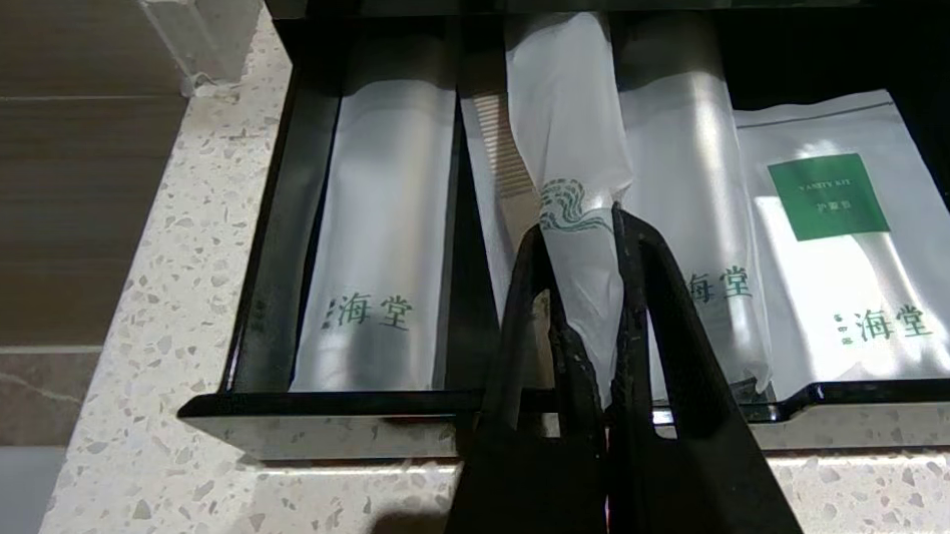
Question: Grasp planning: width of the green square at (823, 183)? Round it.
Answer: around 3 centimetres

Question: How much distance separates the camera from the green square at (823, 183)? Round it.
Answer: around 19 centimetres

